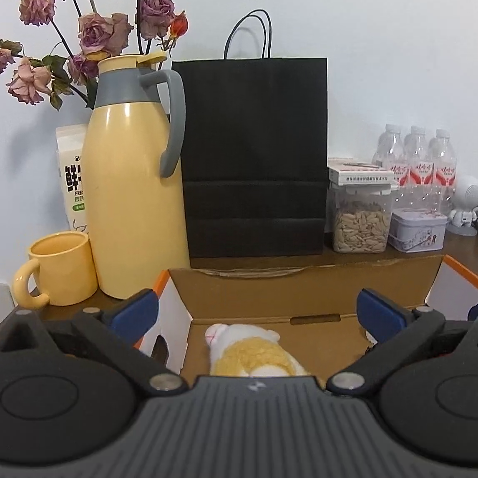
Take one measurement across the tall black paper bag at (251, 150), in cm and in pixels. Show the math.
True size ≈ 32.1 cm
Endpoints: (249, 59), (254, 255)
Size in pixels = √((254 - 249)² + (255 - 59)²) = 196 px
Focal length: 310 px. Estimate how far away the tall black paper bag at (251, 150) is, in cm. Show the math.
Distance = focal length · true size / size in pixels = 310 · 32.1 / 196 = 50.8 cm
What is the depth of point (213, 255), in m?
0.521
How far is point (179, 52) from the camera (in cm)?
52.7
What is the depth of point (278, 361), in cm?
16.9
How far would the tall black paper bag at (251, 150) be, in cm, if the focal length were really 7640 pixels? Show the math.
Distance = focal length · true size / size in pixels = 7640 · 32.1 / 196 = 1251.2 cm
